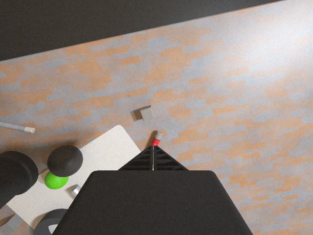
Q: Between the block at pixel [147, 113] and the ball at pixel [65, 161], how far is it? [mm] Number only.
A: 159
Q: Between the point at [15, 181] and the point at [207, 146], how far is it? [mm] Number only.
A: 359
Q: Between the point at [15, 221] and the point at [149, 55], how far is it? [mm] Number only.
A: 449
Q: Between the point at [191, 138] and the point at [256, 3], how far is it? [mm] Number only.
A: 1168
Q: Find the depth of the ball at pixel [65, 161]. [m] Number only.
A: 0.267
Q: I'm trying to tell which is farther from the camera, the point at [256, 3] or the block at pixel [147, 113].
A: point at [256, 3]
